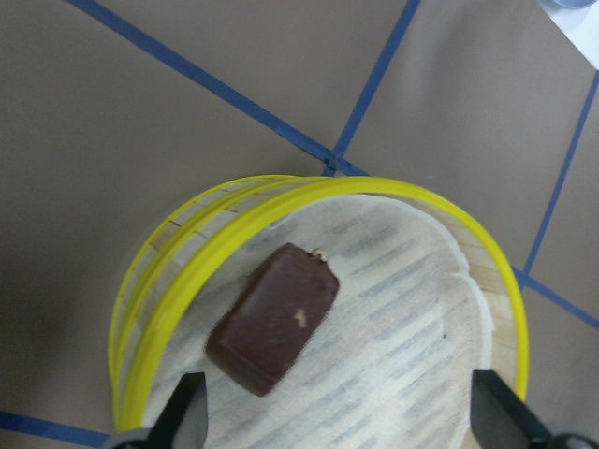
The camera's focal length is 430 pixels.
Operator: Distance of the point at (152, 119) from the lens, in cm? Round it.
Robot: 27
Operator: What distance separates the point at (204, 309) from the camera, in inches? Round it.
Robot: 8
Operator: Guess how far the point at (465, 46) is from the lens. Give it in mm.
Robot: 372
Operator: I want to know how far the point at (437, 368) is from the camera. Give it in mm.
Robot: 271
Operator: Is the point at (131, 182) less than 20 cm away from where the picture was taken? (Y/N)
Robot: N
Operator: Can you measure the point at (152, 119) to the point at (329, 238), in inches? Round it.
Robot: 5
